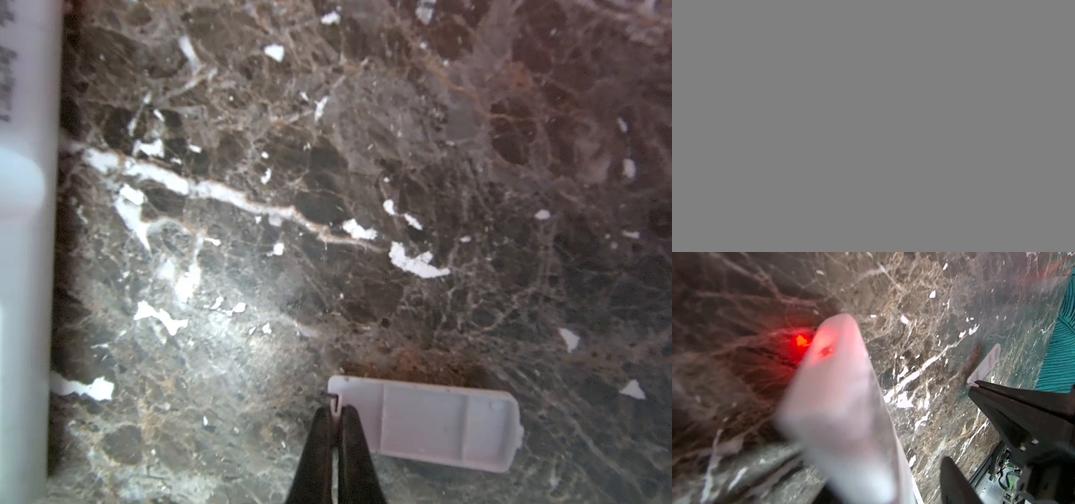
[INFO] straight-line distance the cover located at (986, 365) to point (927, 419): 0.111 metres
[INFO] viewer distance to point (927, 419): 0.172 metres
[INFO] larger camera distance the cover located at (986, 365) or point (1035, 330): point (1035, 330)
